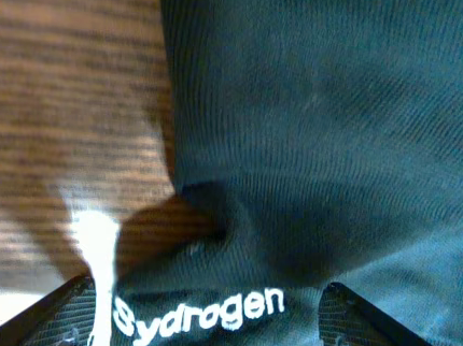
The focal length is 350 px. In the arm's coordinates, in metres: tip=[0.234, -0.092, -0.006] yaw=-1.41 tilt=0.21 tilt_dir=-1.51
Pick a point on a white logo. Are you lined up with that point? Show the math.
White logo: at (171, 325)
Spot straight below the gripper: (207, 295)
Offset right in the image ≈ -0.010 m
Offset up in the image ≈ -0.003 m
Image right, in the arm's axes = (cos(yaw), sin(yaw)) = (cos(-1.41), sin(-1.41)) = (0.160, -0.987)
Image up, in the arm's axes = (-sin(yaw), cos(yaw)) = (0.987, 0.160)
Move = offset right × image right + offset up × image up = -0.010 × (0.160, -0.987) + (-0.003) × (0.987, 0.160) = (-0.005, 0.009) m
Target = tip + move = (0.234, -0.092) + (-0.005, 0.009) = (0.229, -0.083) m
Length of the move = √((-0.005)² + 0.009²) = 0.010 m
Lined up (within 0.02 m)? 0.010 < 0.02, so yes
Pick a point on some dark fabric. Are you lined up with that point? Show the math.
Dark fabric: at (363, 89)
Spot straight below the gripper: (207, 295)
Offset right in the image ≈ 0.036 m
Offset up in the image ≈ 0.055 m
Image right, in the arm's axes = (cos(yaw), sin(yaw)) = (cos(-1.41), sin(-1.41)) = (0.160, -0.987)
Image up, in the arm's axes = (-sin(yaw), cos(yaw)) = (0.987, 0.160)
Move = offset right × image right + offset up × image up = 0.036 × (0.160, -0.987) + 0.055 × (0.987, 0.160) = (0.060, -0.027) m
Target = tip + move = (0.234, -0.092) + (0.060, -0.027) = (0.294, -0.119) m
Length of the move = √(0.060² + (-0.027)²) = 0.066 m
Lined up (within 0.02 m)? 0.066 ≥ 0.02, so no
